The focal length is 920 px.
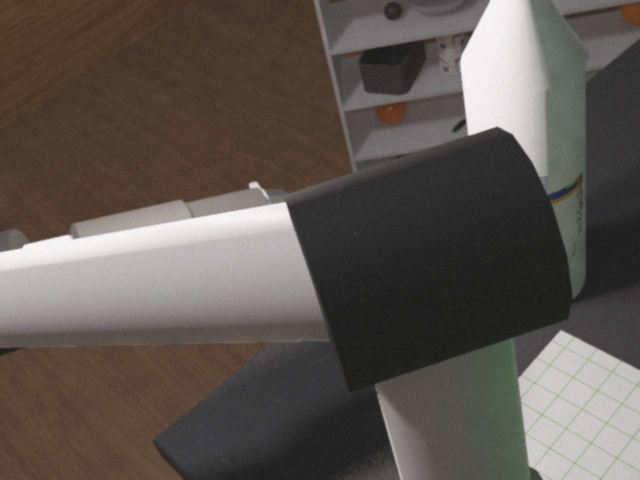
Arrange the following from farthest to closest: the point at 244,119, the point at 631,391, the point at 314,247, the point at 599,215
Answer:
the point at 244,119 > the point at 599,215 > the point at 631,391 > the point at 314,247

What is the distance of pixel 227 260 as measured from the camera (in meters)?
0.370

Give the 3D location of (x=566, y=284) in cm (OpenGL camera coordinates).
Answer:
(8.2, -1.5, -30.8)

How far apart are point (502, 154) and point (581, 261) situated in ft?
1.623

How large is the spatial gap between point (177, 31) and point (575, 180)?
2610mm

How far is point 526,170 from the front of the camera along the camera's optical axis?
30.5 cm

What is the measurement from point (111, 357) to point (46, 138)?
979mm

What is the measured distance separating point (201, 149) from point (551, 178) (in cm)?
202.3

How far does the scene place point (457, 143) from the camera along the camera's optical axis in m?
0.328

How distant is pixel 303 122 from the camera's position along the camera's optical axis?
262.8cm

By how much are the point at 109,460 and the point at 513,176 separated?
5.801 ft

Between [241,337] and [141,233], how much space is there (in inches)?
3.20

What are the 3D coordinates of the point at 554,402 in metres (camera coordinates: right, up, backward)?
(0.185, -0.128, -0.726)

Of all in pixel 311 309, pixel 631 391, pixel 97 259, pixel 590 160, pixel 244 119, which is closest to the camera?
pixel 311 309

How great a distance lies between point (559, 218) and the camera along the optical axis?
0.720 metres

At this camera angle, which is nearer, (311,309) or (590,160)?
(311,309)

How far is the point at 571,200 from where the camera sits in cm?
71.5

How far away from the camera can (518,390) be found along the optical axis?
1.238 feet

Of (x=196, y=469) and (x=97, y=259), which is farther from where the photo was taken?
(x=196, y=469)

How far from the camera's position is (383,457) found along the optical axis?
72.2 centimetres

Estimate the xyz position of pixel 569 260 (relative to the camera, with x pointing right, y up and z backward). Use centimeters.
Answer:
(20.6, -1.7, -75.9)

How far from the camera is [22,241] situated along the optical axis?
1.972 ft
